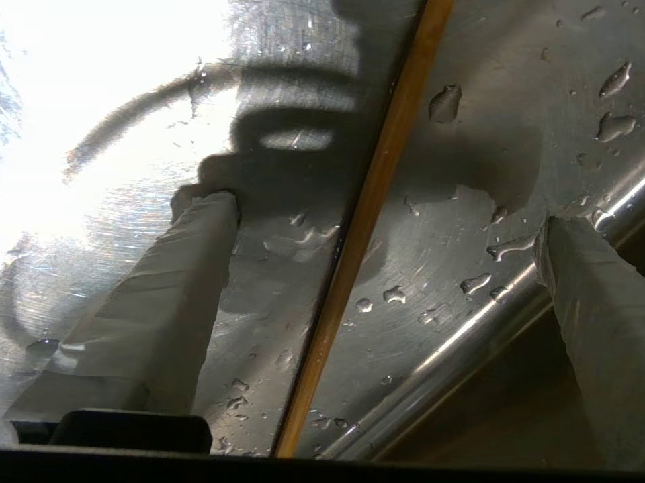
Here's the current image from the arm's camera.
So is the surface at <97, 77> further from the camera than 4.5 cm, would you say?
1: Yes
2: No
=> 1
Between the surface at <342, 274> and the surface at <354, 64>, which is nearer the lens?
1: the surface at <354, 64>
2: the surface at <342, 274>
=> 1
How much distance separates the camera from the surface at <152, 81>?
1: 32.5 cm
2: 10.9 cm
3: 6.3 cm
4: 18.8 cm
=> 2
I want the depth gap: how far behind the surface at <311, 105> is the surface at <351, 267>?
1: 2.7 cm
2: 5.2 cm
=> 1
How far is the surface at <527, 133> from me, looking through this camera?
1: 12.9 cm
2: 28.0 cm
=> 1
Estimate the real-world distance between the surface at <342, 274> and the surface at <97, 77>.
1: 8.7 cm
2: 4.4 cm
=> 1
